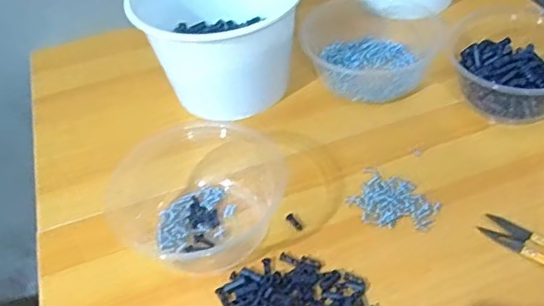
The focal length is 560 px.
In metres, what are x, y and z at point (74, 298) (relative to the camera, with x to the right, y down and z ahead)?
(-0.147, 0.109, 0.426)

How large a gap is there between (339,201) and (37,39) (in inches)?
20.91

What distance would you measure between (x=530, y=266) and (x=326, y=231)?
0.15 meters

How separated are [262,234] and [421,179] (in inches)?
5.64

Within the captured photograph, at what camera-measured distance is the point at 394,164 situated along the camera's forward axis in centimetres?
48.7

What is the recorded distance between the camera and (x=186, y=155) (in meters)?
0.49

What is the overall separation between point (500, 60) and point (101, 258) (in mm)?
395

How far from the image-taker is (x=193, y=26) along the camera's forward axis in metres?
0.60

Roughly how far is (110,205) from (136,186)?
26mm

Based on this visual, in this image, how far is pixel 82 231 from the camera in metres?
0.48

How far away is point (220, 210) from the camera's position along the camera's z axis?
0.47 m

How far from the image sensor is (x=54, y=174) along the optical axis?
53.1cm

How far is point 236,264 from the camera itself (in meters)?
0.43

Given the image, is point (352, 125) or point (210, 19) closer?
point (352, 125)

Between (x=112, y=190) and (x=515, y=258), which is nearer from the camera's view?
(x=515, y=258)

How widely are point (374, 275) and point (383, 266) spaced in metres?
0.01

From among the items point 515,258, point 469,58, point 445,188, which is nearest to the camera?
point 515,258

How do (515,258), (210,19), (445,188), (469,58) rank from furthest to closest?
(210,19)
(469,58)
(445,188)
(515,258)

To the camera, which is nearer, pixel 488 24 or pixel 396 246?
pixel 396 246

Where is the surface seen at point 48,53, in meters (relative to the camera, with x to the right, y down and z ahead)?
(-0.243, -0.109, 0.625)

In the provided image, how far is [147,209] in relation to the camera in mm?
467

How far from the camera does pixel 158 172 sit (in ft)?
1.59

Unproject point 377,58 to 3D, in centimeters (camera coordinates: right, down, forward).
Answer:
(11.2, -10.0, 58.6)
